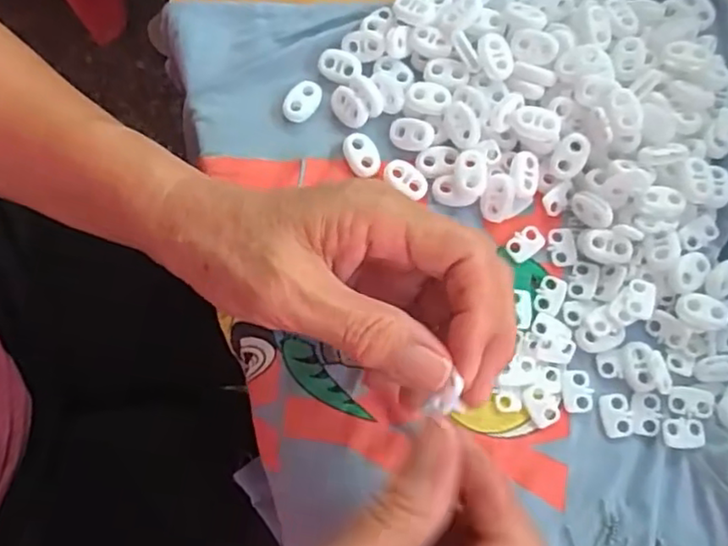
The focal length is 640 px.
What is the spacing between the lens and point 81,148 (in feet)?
0.863

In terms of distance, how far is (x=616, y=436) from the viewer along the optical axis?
28.2 centimetres

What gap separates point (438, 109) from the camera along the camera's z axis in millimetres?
313

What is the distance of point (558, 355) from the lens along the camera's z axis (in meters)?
0.291

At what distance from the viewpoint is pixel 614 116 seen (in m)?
0.293

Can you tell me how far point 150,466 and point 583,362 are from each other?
0.273 meters

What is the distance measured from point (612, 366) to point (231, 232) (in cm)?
18.0

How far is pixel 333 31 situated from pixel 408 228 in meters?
0.157

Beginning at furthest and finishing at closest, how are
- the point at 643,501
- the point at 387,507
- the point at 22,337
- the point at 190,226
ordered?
the point at 22,337 > the point at 643,501 > the point at 190,226 > the point at 387,507

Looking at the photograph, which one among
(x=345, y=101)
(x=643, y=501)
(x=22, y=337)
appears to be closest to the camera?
(x=643, y=501)

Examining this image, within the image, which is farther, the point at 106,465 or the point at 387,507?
the point at 106,465

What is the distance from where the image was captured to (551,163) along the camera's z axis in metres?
0.308

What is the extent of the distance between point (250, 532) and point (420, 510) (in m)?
0.226

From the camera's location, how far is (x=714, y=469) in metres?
0.273

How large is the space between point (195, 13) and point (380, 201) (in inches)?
7.28

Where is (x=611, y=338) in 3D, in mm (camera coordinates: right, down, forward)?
(112, 29, 289)

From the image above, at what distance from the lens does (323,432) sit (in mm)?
284

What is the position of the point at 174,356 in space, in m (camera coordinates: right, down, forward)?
(-0.122, 0.054, 0.414)

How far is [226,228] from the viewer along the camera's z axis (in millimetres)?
231

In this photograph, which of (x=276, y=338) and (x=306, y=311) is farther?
(x=276, y=338)

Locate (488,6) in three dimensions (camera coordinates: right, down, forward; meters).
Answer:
(0.063, -0.135, 0.324)

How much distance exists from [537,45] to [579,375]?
0.159 metres

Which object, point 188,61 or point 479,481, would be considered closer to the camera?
point 479,481
